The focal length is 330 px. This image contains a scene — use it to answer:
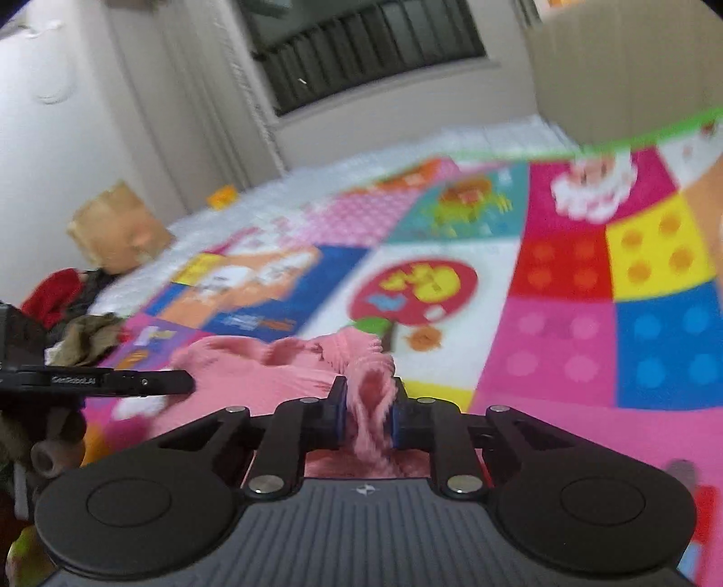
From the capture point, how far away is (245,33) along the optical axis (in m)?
1.521

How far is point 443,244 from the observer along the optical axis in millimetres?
372

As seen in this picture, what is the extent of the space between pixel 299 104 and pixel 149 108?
0.979 meters

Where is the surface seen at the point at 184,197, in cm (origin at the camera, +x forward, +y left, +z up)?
(179.9, 112.6, 69.9)

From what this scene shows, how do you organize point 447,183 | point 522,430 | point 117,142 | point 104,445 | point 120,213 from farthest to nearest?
1. point 117,142
2. point 120,213
3. point 447,183
4. point 104,445
5. point 522,430

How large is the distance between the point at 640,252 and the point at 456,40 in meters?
1.873

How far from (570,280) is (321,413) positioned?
24.5 centimetres

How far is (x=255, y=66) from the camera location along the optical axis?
1648mm

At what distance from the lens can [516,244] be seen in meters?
0.317

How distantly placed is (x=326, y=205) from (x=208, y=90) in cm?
187.5

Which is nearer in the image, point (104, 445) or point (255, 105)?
point (104, 445)

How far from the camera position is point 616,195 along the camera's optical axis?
0.861 feet

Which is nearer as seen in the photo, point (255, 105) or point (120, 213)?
point (120, 213)

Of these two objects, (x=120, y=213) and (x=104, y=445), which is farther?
(x=120, y=213)

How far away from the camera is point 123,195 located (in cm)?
92.2

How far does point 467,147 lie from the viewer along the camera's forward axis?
27.02 inches

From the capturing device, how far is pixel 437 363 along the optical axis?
0.238 metres

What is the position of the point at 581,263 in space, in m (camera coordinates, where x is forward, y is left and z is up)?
(0.253, -0.191, 0.041)

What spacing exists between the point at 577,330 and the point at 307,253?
0.367 m

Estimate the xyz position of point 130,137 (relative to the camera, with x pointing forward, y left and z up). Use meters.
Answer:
(1.400, 1.356, 0.994)

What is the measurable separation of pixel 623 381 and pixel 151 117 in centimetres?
235.4

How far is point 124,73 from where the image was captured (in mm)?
1253

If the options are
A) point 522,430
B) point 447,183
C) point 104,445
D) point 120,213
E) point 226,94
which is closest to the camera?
point 522,430
